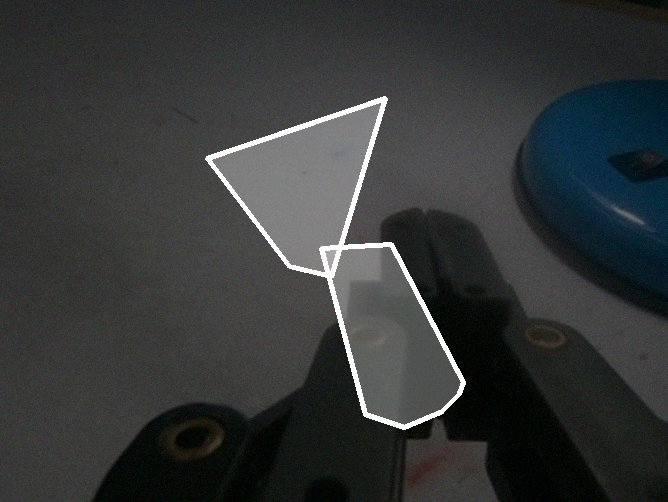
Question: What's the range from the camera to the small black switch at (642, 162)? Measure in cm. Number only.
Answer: 18.2

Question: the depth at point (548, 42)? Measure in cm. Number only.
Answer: 33.1

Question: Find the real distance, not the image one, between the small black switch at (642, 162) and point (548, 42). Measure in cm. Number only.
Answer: 18.5

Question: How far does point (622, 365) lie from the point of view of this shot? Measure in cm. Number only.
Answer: 15.0

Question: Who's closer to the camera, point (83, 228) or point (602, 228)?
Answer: point (602, 228)

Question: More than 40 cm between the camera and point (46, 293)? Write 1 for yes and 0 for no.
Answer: 0

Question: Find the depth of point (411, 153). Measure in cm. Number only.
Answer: 23.9

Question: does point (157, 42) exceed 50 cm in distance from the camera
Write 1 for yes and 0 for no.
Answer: 0

